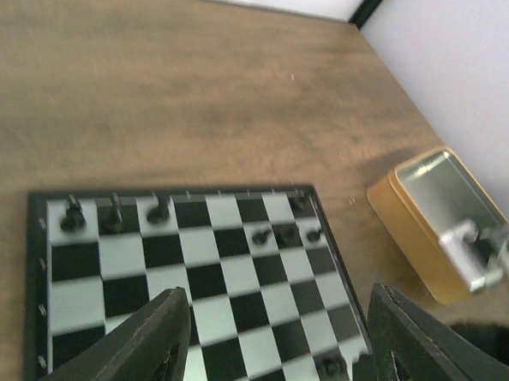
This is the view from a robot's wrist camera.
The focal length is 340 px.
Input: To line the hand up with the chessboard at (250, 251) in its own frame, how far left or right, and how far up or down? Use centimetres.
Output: 2.6 cm left / 12.0 cm down
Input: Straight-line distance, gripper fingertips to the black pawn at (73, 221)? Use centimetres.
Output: 22.0 cm
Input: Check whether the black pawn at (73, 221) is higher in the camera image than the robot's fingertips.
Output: yes
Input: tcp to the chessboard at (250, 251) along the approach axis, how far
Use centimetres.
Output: 19.2 cm
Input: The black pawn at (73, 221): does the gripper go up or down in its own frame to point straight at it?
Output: down
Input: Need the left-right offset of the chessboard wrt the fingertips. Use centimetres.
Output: 2.6 cm left
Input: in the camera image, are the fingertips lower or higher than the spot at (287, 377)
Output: higher
